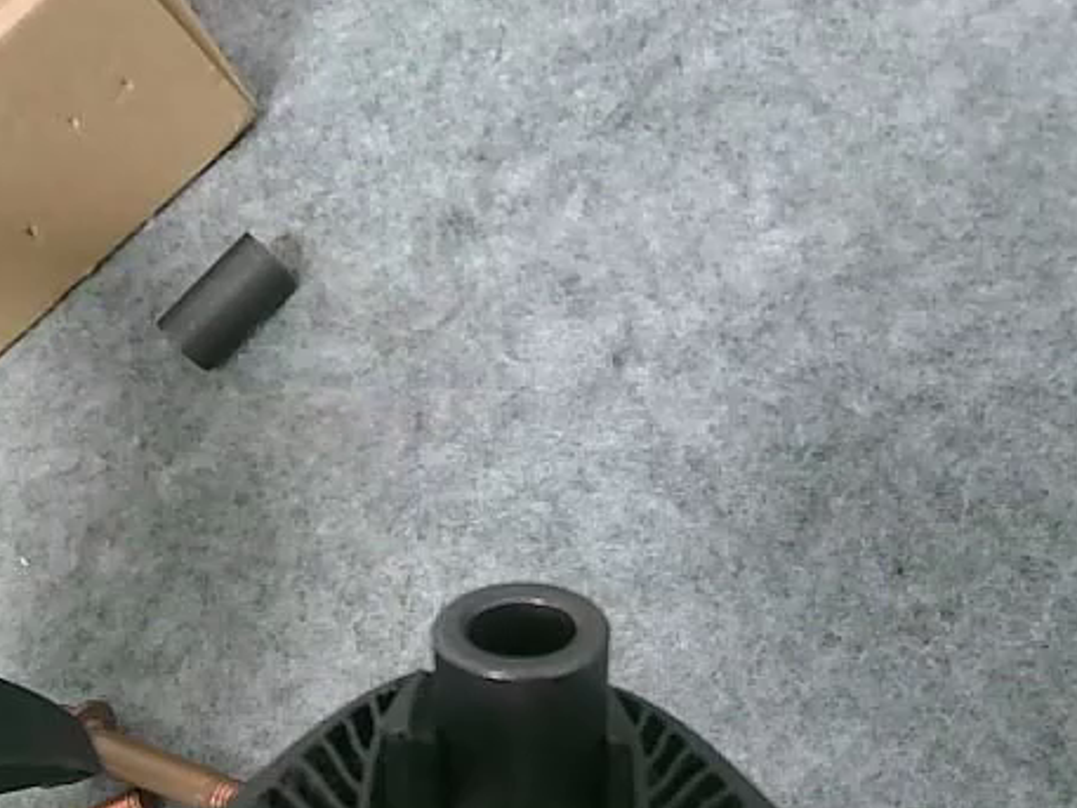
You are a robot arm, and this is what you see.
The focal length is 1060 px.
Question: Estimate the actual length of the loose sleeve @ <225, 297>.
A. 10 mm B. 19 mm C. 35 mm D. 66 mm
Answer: C

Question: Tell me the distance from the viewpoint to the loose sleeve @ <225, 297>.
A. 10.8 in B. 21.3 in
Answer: A

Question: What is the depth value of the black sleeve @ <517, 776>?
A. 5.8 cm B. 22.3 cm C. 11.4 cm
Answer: C

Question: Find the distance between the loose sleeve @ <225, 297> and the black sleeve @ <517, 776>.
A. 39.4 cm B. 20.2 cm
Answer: B

